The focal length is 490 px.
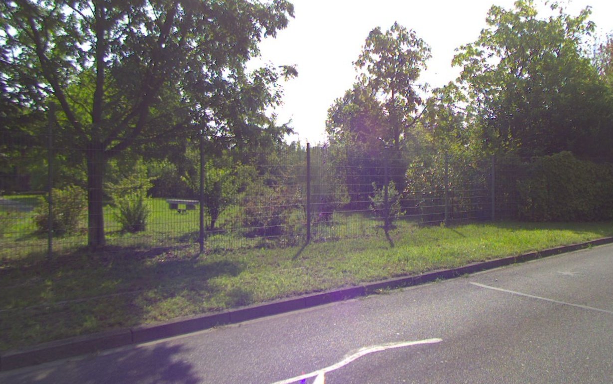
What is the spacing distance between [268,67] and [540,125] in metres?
13.2

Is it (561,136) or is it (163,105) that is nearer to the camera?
(163,105)

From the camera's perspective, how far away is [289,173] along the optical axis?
1191cm

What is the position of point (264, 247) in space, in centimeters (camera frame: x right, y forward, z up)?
(-80, 949, -101)

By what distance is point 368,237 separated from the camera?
11083 mm

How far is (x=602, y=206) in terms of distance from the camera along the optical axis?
52.7 feet

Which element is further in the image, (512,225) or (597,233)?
(512,225)

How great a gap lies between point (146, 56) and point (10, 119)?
2.35 metres

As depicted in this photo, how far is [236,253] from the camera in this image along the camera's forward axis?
9.09m

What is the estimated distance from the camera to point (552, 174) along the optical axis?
15.7m

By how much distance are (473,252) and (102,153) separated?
7.06m

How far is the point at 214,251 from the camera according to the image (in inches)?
364

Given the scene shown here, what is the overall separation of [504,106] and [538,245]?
9.75 metres

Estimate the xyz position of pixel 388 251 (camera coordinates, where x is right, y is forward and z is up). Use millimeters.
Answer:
(1427, 8598, -981)

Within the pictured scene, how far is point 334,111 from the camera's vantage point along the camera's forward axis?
34.1 metres

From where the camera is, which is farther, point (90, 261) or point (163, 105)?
point (163, 105)

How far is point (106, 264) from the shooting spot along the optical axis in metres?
8.08

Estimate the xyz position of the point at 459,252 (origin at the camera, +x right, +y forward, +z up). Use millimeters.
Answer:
(2697, 8665, -1024)

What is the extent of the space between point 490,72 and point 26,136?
55.5 feet

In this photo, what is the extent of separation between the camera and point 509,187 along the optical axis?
1579cm

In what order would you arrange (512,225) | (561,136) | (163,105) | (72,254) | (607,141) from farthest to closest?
1. (561,136)
2. (607,141)
3. (512,225)
4. (163,105)
5. (72,254)

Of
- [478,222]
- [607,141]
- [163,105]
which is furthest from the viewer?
[607,141]

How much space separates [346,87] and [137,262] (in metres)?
28.8
